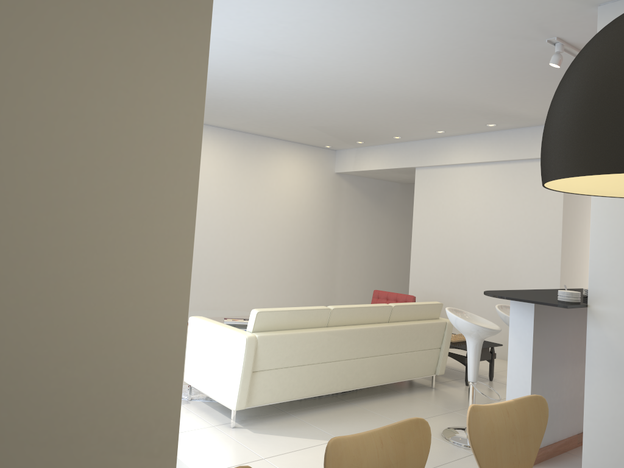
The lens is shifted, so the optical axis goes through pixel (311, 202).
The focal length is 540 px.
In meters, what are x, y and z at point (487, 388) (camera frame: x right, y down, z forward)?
(1.91, 2.03, 5.87)

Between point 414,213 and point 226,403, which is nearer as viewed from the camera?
point 226,403

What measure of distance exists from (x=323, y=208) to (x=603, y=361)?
7.07 metres

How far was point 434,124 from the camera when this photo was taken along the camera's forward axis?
7.57 meters

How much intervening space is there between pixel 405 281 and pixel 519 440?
9.42 m

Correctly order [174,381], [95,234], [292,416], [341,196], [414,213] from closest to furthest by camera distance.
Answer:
[95,234] → [174,381] → [292,416] → [414,213] → [341,196]

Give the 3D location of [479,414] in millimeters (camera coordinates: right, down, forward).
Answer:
(683, 867, 2202)

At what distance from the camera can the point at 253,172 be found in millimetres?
9221

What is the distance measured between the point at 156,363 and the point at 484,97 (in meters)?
5.03

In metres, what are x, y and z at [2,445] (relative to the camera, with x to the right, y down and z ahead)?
(-1.00, 0.78, 1.74)

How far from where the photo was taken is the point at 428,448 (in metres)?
1.96

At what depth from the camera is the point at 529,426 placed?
2343mm

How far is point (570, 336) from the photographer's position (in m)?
4.24

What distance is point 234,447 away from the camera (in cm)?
383

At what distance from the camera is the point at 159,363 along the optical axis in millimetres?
2069

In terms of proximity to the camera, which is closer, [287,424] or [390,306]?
[287,424]

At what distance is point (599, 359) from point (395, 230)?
318 inches

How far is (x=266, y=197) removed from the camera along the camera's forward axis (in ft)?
30.8

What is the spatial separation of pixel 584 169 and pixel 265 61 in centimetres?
443

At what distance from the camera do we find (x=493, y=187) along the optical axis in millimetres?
7773

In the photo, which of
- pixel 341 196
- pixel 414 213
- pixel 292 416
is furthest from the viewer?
pixel 341 196

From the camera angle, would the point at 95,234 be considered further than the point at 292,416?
No

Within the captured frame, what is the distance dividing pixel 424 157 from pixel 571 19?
4.88m
